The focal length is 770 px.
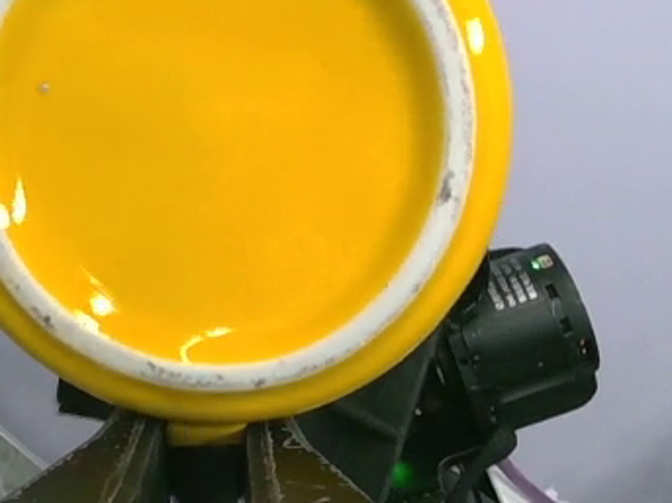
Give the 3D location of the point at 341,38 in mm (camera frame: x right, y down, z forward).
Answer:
(0, -27, 101)

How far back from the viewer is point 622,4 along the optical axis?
0.650 meters

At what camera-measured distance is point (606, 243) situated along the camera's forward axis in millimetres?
713

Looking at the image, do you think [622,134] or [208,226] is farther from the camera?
[622,134]

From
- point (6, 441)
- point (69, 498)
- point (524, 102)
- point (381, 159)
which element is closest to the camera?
point (69, 498)

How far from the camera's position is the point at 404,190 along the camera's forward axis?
0.344 ft

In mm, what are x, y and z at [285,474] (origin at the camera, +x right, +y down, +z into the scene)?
(-6, 28, 94)

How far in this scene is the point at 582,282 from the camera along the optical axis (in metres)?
0.725

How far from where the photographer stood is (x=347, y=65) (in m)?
0.101

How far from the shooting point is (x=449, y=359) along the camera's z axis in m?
0.303

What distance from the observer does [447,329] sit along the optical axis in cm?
29.8

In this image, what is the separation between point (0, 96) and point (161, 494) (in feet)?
0.193

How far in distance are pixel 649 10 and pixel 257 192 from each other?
63.2 cm

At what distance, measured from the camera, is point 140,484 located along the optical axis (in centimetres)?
8.9

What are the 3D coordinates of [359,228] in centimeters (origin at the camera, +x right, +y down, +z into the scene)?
(0.3, -0.3, 10.5)

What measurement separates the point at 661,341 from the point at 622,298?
0.057m

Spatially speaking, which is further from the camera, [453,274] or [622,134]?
[622,134]

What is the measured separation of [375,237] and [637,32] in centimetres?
62.3

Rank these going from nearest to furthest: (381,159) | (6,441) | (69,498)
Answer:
(69,498), (381,159), (6,441)

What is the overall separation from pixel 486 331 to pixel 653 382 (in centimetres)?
51.7

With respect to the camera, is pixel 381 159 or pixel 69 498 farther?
pixel 381 159

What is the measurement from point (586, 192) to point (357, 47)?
0.634 meters

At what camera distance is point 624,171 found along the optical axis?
0.690m
